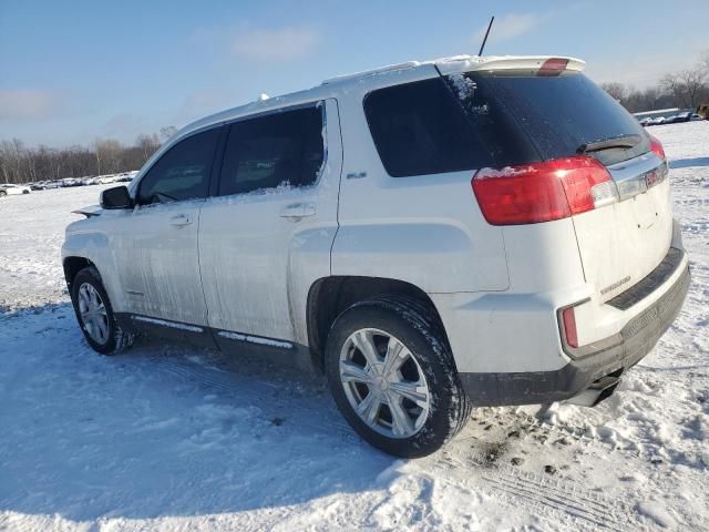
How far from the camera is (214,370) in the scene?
4.42 meters

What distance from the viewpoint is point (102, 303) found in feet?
16.2

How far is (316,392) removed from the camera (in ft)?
12.6

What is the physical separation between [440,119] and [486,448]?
5.55 ft

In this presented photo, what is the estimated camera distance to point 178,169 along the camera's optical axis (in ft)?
13.6

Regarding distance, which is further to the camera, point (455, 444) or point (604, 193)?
point (455, 444)

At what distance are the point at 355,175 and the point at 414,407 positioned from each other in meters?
1.25

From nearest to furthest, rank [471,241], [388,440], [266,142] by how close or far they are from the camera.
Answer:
1. [471,241]
2. [388,440]
3. [266,142]

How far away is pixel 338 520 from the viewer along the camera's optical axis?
250 centimetres

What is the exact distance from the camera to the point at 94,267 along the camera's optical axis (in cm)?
503

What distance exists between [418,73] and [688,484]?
2.25 meters

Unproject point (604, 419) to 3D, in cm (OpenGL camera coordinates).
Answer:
(137, -84, -309)

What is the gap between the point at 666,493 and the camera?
2461mm

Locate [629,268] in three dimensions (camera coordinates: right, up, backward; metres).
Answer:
(1.30, -0.01, -2.66)

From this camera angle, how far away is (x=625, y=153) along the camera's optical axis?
9.09ft

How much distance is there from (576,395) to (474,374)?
1.47 ft

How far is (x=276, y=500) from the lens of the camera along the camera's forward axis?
269 centimetres

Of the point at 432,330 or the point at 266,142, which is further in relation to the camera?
the point at 266,142

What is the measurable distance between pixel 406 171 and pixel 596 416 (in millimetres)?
1743

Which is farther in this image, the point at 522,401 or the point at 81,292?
the point at 81,292

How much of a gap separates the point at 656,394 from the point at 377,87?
2377 mm

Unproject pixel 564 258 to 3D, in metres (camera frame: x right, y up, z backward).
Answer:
(0.87, 0.03, -2.34)

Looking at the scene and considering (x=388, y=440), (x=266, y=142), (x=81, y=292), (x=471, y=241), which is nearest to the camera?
(x=471, y=241)
